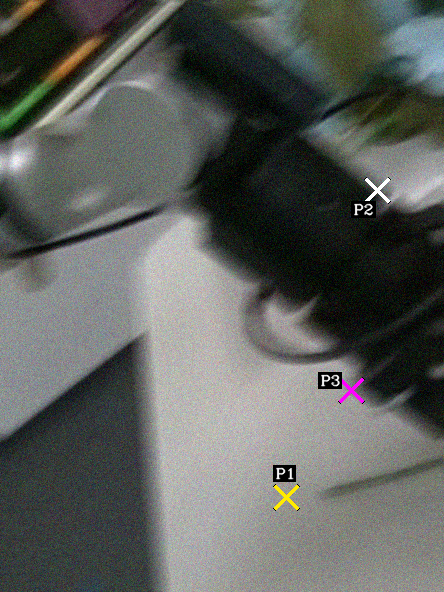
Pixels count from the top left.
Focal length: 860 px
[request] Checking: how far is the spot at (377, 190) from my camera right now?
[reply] 47.3 centimetres
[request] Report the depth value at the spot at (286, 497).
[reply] 60.8 centimetres
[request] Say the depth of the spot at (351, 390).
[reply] 64.4 centimetres
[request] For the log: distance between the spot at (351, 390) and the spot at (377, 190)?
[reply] 21.5 centimetres
